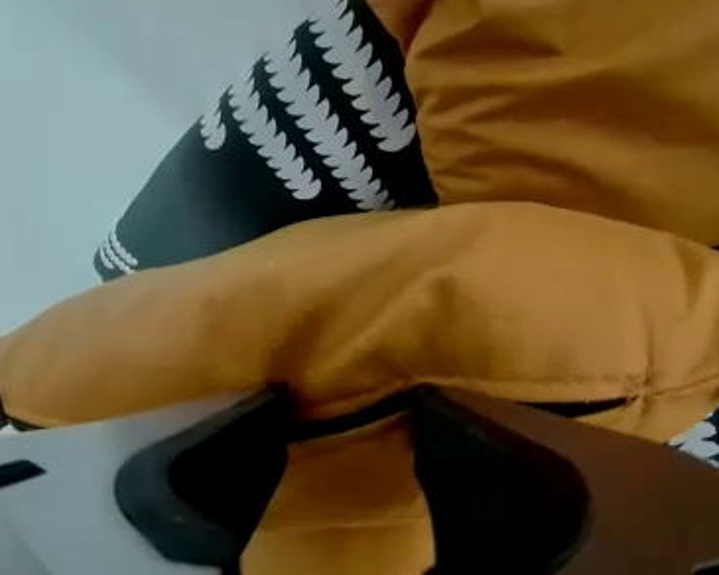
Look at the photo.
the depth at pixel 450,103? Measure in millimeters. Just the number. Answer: 139
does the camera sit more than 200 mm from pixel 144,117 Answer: Yes.
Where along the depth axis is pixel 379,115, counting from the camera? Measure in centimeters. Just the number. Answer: 26.7
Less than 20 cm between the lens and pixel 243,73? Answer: No.
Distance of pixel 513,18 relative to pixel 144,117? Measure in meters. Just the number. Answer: 0.483
